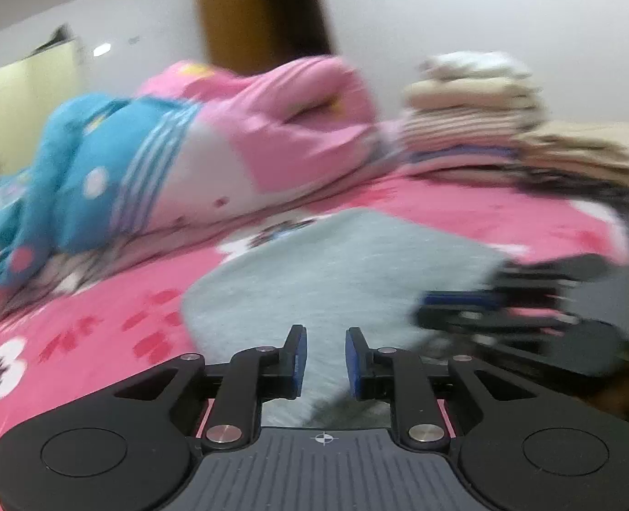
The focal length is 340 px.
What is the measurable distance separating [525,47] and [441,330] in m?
1.628

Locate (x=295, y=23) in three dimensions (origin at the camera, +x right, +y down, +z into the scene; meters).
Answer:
(-0.177, -1.941, 2.379)

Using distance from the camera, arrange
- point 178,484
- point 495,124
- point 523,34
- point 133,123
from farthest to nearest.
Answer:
point 523,34
point 133,123
point 495,124
point 178,484

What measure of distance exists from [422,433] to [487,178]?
2.185 feet

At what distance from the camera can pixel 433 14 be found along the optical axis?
4.692ft

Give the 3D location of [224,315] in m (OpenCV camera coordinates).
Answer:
(-0.080, 0.053, 0.293)

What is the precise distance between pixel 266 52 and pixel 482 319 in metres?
3.111

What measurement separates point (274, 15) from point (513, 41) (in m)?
2.234

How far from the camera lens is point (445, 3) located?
1329 mm

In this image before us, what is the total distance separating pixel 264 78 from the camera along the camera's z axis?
709 mm

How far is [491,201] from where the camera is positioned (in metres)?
0.514

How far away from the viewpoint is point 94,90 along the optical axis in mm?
2027

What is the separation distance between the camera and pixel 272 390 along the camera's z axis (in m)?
0.097

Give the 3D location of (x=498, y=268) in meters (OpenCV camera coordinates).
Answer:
(0.139, 0.010, 0.232)

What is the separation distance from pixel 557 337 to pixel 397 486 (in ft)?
0.482

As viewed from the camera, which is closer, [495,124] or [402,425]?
[402,425]

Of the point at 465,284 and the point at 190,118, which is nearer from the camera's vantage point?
the point at 465,284

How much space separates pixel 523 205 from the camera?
0.461 metres

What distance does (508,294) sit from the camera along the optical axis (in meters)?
0.205

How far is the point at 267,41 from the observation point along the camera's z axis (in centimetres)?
262.7

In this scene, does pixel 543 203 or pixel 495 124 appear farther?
pixel 495 124

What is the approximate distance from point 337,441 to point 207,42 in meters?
2.832

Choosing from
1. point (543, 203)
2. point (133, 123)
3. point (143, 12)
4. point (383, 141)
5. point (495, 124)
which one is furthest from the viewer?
point (143, 12)
